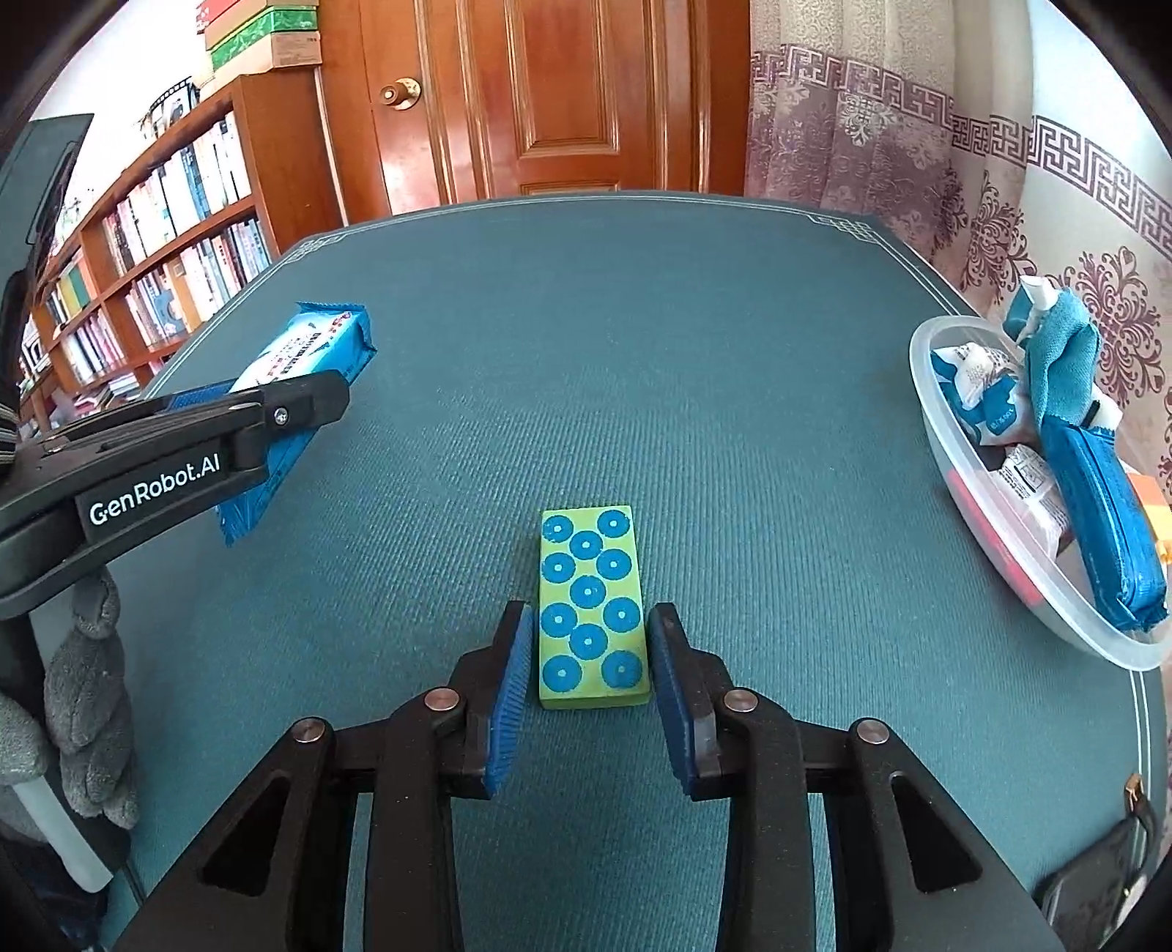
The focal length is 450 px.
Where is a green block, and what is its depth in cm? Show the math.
Pixel: (592, 636)
Edges: (540, 611), (642, 604)
Apparent size = sqrt((642 - 540)^2 + (611 - 604)^2) = 102 px
Physical size ≈ 2.8 cm
Distance from the camera = focal length * physical size / apparent size = 450 * 2.8 / 102 = 12.4 cm
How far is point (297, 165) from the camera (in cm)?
56.3
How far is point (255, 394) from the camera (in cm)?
9.8
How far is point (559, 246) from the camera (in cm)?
32.0
